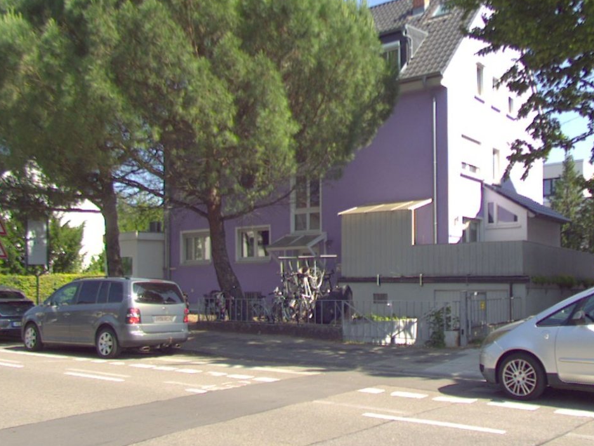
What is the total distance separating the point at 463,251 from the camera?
1807 cm

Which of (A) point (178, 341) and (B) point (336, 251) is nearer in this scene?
(A) point (178, 341)

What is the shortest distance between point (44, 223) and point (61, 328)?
11.1 meters

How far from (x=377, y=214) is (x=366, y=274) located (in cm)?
188

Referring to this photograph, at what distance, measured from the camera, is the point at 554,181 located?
41.2m

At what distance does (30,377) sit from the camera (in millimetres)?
10336

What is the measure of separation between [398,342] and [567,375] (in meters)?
7.07

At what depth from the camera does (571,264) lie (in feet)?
67.5

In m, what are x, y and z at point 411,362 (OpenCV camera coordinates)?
(2.15, 2.52, 11.54)

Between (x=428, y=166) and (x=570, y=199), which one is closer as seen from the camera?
(x=428, y=166)

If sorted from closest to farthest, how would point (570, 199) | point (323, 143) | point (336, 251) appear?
point (323, 143) < point (336, 251) < point (570, 199)

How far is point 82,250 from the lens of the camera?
137 ft

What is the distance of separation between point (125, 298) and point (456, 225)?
1163 cm

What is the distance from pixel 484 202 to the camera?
72.9 feet

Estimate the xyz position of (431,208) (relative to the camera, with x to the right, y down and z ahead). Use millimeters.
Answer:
(4396, -475, 20369)

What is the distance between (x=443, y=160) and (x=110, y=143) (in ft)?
34.4

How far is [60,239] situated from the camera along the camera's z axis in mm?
40172

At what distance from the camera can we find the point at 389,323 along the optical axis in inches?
663

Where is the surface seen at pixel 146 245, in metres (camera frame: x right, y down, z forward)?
(-6.51, 0.98, 28.20)

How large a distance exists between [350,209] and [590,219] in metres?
25.3

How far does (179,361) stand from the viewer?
12770mm

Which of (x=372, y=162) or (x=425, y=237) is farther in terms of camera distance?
(x=372, y=162)

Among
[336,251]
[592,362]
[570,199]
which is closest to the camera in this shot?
[592,362]
